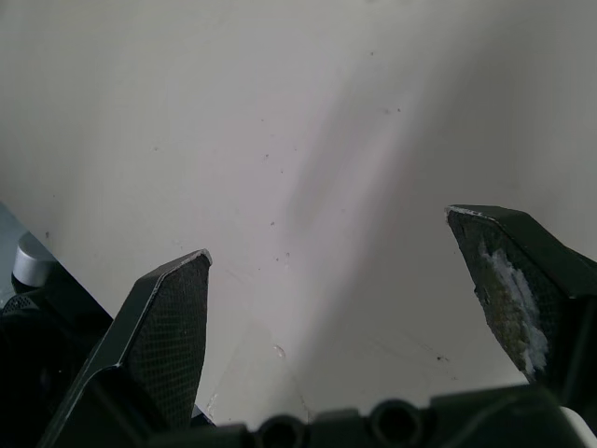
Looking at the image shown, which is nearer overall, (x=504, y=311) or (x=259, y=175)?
(x=504, y=311)

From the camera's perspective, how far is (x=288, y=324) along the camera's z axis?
171 mm

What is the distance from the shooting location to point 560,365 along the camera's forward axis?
6.3 cm

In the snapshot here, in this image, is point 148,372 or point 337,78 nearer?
point 148,372

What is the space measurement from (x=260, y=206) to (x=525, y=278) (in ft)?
0.417

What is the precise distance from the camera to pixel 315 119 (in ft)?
0.549

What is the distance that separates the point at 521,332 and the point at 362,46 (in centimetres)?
13.1

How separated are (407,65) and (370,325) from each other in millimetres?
107

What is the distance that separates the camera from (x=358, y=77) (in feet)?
0.520

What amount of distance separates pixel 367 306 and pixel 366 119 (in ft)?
0.259

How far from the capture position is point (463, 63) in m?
0.138

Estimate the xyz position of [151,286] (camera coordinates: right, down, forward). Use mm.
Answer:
(-29, 13, 75)

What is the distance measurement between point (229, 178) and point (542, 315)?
15.0cm

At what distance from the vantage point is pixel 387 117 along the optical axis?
0.500 feet

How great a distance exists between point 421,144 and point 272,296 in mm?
94

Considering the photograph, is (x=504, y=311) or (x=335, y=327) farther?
(x=335, y=327)

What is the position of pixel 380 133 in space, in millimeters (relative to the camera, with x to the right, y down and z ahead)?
(36, -38, 154)

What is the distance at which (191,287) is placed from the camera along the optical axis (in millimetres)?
91

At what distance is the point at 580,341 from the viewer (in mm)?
60

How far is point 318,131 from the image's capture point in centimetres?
16.6

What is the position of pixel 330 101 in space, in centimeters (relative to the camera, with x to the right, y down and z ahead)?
(1.7, -5.5, 16.4)
